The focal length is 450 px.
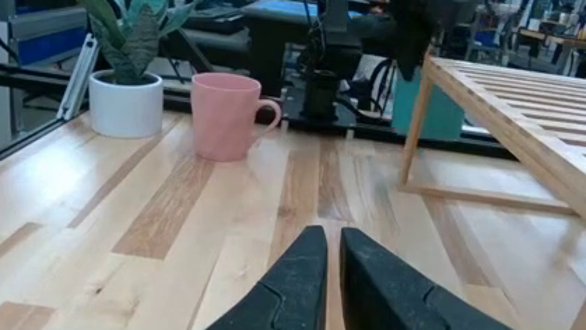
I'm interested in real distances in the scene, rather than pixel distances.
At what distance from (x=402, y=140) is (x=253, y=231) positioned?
41.2 cm

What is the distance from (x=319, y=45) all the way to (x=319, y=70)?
44 mm

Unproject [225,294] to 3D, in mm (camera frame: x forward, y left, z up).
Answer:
(366, 54, -104)

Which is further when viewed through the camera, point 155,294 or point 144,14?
point 144,14

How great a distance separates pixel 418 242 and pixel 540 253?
0.137 m

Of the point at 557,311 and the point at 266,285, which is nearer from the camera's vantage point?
the point at 266,285

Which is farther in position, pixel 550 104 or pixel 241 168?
pixel 241 168

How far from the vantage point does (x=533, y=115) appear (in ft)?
1.055

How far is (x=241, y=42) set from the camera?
46.38 inches

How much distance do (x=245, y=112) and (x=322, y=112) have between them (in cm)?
21.8

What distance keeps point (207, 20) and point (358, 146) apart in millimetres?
736

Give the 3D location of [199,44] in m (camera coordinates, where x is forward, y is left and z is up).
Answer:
(1.154, 0.237, 0.306)

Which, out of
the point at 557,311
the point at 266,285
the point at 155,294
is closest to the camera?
the point at 266,285

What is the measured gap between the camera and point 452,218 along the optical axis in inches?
21.42

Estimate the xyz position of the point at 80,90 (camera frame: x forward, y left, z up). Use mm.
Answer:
(707, 332, 117)

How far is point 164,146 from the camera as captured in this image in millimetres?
637

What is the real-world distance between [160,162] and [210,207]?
0.127 meters

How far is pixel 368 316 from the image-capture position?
0.076 meters

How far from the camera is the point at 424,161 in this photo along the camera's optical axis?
71.1 cm

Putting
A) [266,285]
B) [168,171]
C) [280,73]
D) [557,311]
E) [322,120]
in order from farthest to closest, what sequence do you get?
[280,73]
[322,120]
[168,171]
[557,311]
[266,285]

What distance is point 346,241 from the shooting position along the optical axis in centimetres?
9.7

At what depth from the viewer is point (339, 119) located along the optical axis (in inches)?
30.89

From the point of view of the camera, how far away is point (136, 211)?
0.464 m
